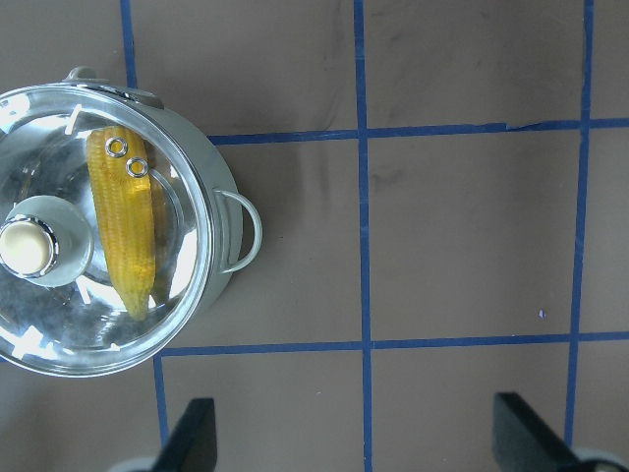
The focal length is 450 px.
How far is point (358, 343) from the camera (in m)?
0.52
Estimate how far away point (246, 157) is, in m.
0.49
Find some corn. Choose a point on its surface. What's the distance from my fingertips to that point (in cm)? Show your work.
Where the fingertips would meet: at (351, 403), depth ~ 16.0 cm
Corn: at (123, 204), depth ~ 40.8 cm
Forward = object depth - fingertip depth = 40.8 - 16.0 = 24.8 cm
Right of the fingertips ~ -18.8 cm
Down from the fingertips ~ -8.6 cm
Distance = sqrt(forward**2 + right**2 + down**2) = sqrt(24.8**2 + (-18.8)**2 + (-8.6)**2) = 32.3 cm
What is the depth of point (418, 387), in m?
0.53
